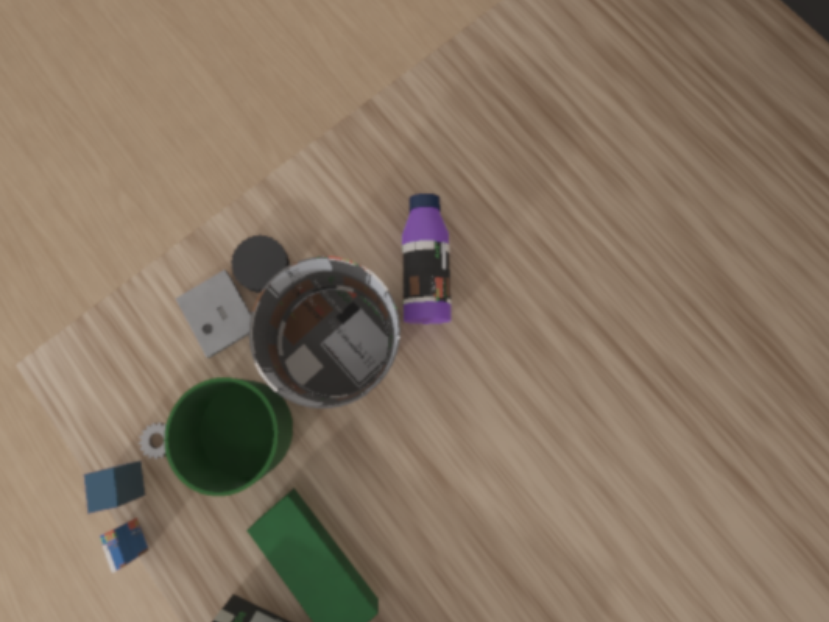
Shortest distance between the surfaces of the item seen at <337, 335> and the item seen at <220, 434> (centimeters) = 1.2
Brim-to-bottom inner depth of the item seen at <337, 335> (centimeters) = 10.5
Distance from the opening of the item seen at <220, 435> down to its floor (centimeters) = 8.4
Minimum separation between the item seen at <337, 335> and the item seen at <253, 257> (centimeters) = 2.2
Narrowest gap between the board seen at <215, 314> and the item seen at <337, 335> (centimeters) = 2.1
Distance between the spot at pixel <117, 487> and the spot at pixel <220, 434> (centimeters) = 9.5
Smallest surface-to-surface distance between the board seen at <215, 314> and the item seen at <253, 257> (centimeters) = 0.6
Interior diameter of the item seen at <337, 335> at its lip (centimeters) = 11.3
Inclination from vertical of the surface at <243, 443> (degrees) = 90
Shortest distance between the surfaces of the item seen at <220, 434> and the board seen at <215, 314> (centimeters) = 3.0
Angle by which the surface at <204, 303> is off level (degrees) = 0
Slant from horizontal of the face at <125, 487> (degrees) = 90
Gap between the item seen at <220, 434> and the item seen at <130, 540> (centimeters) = 7.7
